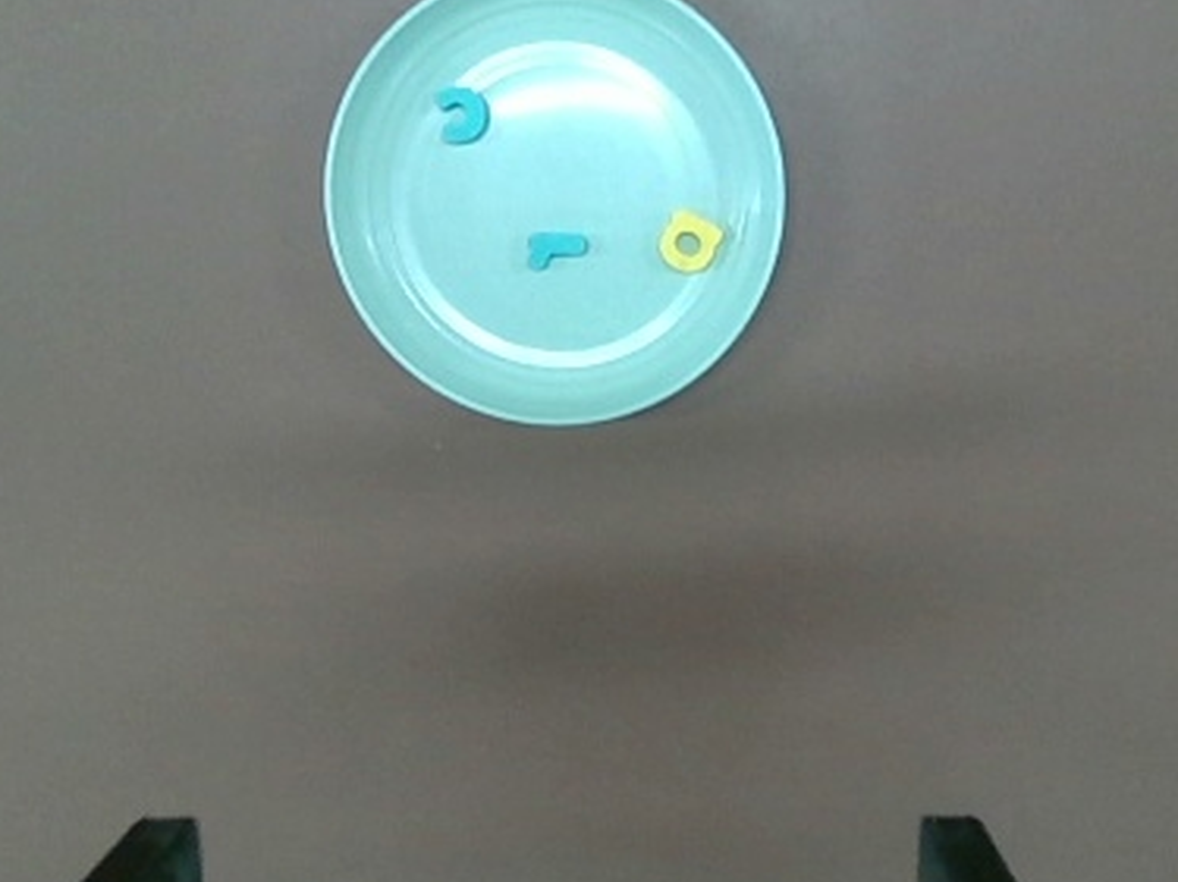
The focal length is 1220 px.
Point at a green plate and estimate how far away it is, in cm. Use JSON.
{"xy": [551, 164], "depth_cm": 54.1}
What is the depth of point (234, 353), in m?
0.56
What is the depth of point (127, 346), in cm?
56.6
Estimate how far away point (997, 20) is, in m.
0.53
